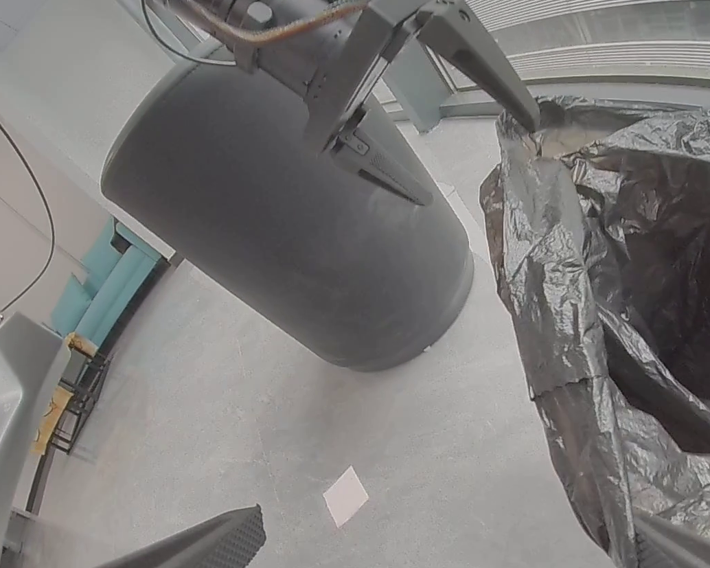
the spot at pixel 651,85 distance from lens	18 inches
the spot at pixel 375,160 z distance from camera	9 inches
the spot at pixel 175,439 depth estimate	39 inches
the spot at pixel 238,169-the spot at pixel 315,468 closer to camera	The spot at pixel 238,169
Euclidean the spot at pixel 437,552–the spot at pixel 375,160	15 inches
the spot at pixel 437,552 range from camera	12 inches
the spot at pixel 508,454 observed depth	13 inches
